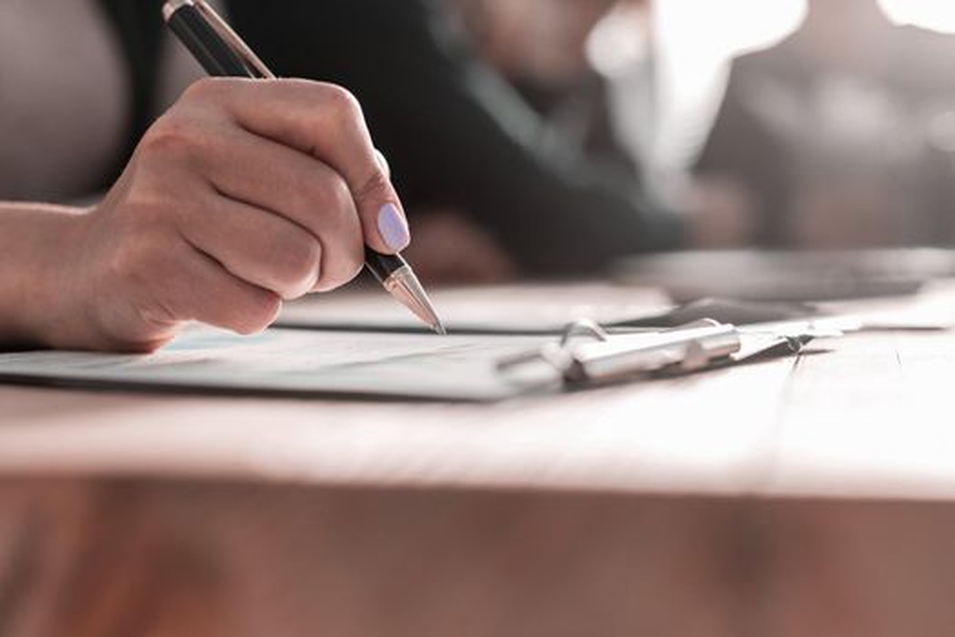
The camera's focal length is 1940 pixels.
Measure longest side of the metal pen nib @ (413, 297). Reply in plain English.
Approximately 2.4 cm.
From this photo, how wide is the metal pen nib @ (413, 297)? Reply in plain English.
Maybe 0.7 cm.
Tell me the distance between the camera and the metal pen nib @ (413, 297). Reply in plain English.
Close to 57.8 cm.
